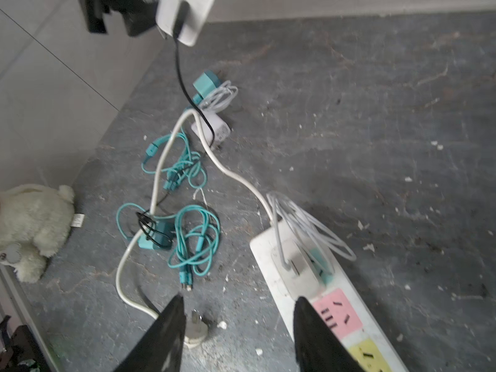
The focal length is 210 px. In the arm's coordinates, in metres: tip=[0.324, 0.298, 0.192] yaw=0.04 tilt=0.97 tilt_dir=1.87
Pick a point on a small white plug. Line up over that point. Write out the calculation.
Small white plug: at (197, 329)
Where the gripper would land: (294, 300)
Error right in the picture ~ -0.113 m
Error up in the picture ~ -0.030 m
Picture right, in the arm's axes = (cos(yaw), sin(yaw)) = (cos(0.04), sin(0.04)) = (0.999, 0.040)
Picture up, in the arm's axes = (-sin(yaw), cos(yaw)) = (-0.040, 0.999)
Move = error right * picture right + error up * picture up = -0.113 * (0.999, 0.040) + (-0.030) * (-0.040, 0.999) = (-0.112, -0.034) m
Goal = tip + move = (0.324, 0.298) + (-0.112, -0.034) = (0.212, 0.264) m
Length of the move = sqrt((-0.112)**2 + (-0.034)**2) = 0.117 m
Lined up already (within 0.02 m)? 0.117 >= 0.02, so no
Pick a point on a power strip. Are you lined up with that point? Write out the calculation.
Power strip: at (340, 306)
Where the gripper would land: (294, 300)
Error right in the picture ~ 0.047 m
Error up in the picture ~ -0.004 m
Picture right, in the arm's axes = (cos(yaw), sin(yaw)) = (cos(0.04), sin(0.04)) = (0.999, 0.040)
Picture up, in the arm's axes = (-sin(yaw), cos(yaw)) = (-0.040, 0.999)
Move = error right * picture right + error up * picture up = 0.047 * (0.999, 0.040) + (-0.004) * (-0.040, 0.999) = (0.047, -0.002) m
Goal = tip + move = (0.324, 0.298) + (0.047, -0.002) = (0.371, 0.296) m
Length of the move = sqrt(0.047**2 + (-0.002)**2) = 0.047 m
Lined up (within 0.02 m)? 0.047 >= 0.02, so no
